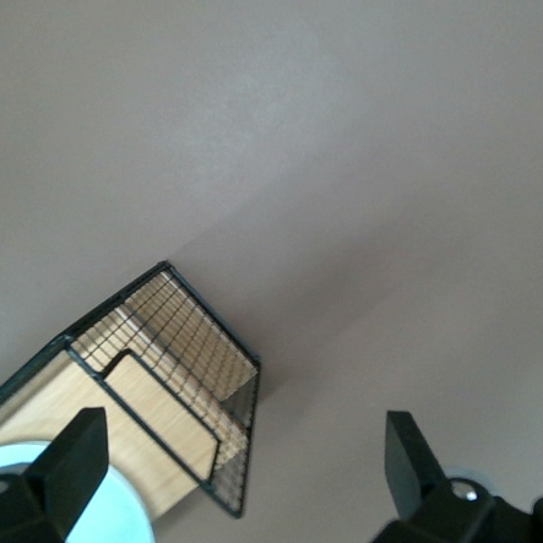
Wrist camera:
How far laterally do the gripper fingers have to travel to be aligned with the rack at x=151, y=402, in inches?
Around 3.6 in left.
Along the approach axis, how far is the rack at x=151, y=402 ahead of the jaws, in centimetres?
The rack at x=151, y=402: 20.2 cm.
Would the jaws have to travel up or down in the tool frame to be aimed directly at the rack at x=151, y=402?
The gripper should go down.
